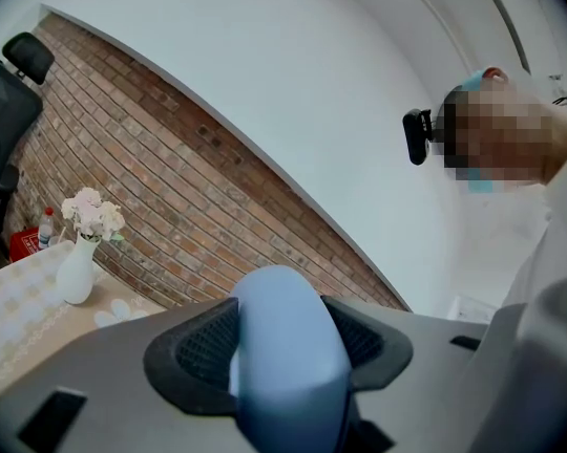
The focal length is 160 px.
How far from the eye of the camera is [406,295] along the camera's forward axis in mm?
1185

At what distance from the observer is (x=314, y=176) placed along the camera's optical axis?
639mm

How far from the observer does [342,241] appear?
976mm

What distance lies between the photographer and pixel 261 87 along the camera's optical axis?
0.483 metres

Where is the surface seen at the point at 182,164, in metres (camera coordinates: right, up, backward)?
(-0.434, 0.268, -0.583)

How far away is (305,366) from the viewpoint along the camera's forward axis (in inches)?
2.75

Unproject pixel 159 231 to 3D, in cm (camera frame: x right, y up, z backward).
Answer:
(-53.9, -2.3, -58.3)

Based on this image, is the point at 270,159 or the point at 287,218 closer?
the point at 270,159

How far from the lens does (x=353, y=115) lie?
604mm

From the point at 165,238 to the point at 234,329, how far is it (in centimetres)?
69.1

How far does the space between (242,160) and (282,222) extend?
1.178 ft

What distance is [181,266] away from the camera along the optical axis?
0.638 metres

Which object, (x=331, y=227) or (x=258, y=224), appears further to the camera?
(x=331, y=227)

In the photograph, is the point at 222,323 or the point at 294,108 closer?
the point at 222,323

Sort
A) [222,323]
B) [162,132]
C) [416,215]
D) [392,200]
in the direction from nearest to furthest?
[222,323] < [162,132] < [392,200] < [416,215]

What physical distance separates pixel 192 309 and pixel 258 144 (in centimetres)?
58.5

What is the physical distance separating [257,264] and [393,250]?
2.830 ft

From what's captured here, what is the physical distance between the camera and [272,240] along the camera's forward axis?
2.598 feet

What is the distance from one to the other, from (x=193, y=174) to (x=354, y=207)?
29.78 inches

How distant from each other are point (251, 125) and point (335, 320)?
624mm

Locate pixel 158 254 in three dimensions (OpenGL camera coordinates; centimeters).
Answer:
(-55.7, -12.7, -59.1)

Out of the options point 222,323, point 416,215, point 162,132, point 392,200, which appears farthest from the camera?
point 416,215

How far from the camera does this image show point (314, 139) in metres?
0.594
